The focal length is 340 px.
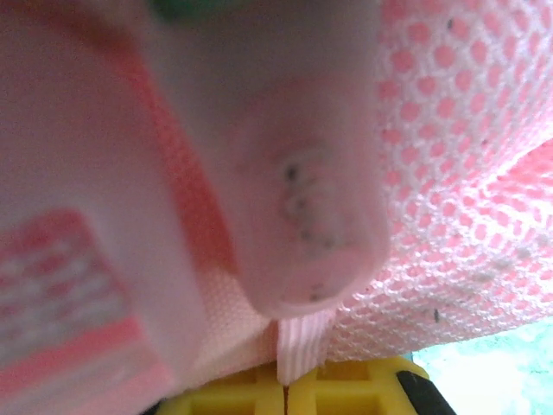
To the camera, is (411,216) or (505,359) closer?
(411,216)

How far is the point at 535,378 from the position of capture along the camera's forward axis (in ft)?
0.351

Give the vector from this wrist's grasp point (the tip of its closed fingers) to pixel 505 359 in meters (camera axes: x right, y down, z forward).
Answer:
(0.071, 0.013, 0.015)

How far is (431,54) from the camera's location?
4.6 cm

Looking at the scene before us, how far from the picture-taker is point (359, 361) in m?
0.067

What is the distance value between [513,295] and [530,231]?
0.045ft

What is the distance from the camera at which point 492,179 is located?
6.0 cm

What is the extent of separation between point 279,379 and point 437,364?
0.235 feet

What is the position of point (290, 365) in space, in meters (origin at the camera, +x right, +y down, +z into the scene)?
(0.002, 0.030, 0.064)

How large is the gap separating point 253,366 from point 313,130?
0.046 metres

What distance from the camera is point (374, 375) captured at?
0.062 metres

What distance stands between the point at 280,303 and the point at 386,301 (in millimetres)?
20

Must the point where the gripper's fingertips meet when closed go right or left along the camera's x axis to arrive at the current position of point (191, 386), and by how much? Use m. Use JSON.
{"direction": "left", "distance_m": 0.017}

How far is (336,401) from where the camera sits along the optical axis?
5.9 cm

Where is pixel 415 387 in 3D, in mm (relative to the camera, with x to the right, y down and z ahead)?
(23, 31, 57)

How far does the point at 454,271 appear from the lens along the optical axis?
0.060m

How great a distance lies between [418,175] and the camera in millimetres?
53

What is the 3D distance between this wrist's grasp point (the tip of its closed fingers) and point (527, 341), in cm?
7.9

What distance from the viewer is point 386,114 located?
0.159 ft

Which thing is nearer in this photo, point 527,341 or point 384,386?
point 384,386

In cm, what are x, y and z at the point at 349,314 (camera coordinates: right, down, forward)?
(1.2, 1.9, 6.0)
